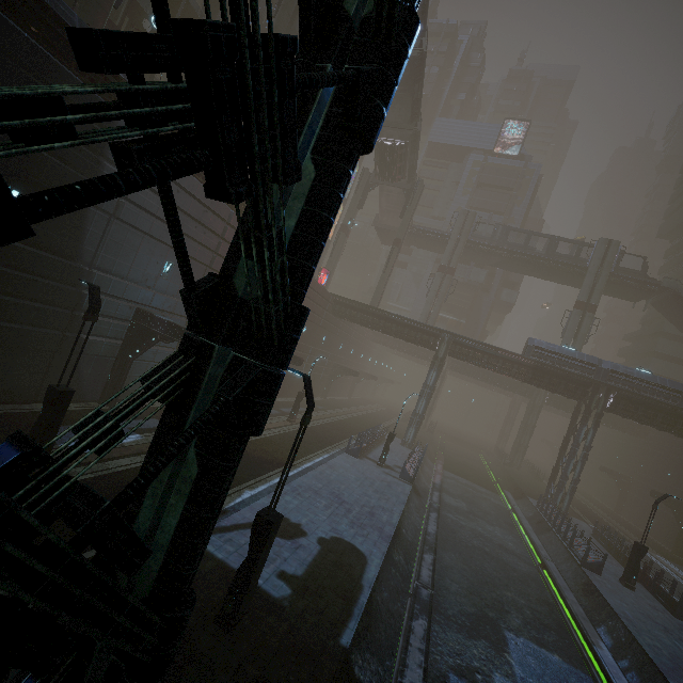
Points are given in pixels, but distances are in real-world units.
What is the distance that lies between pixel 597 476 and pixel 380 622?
58.6 meters

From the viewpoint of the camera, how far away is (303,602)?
8.91 meters

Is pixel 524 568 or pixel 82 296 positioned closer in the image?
pixel 82 296

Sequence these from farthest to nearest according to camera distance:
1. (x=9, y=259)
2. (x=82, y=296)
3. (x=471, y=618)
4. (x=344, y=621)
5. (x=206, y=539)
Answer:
(x=82, y=296)
(x=471, y=618)
(x=9, y=259)
(x=344, y=621)
(x=206, y=539)

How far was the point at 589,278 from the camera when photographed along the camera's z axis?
4006cm

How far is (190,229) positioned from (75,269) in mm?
5828

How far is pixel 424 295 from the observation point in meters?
59.8

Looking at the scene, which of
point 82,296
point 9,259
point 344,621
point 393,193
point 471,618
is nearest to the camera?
point 344,621

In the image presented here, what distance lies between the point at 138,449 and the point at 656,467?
5389 cm

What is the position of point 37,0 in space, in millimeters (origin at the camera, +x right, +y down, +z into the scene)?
(-9453, -10616, 10633)

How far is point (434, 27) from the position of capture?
7644cm

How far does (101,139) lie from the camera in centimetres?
201

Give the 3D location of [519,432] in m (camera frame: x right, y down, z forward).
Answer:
(26.45, 13.58, 50.84)

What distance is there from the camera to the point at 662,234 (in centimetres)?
6003

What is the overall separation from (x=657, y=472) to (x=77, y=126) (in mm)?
58834

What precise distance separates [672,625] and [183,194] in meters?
31.3

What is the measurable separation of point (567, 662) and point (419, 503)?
1044 cm

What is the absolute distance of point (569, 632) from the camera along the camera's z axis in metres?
14.4

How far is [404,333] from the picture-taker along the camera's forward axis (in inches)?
1374

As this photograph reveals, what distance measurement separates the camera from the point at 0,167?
10.8 m

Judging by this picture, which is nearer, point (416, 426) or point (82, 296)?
point (82, 296)

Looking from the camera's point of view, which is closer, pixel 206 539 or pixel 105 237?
pixel 206 539

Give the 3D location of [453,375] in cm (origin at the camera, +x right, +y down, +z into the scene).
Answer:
(2182, 658, 6681)
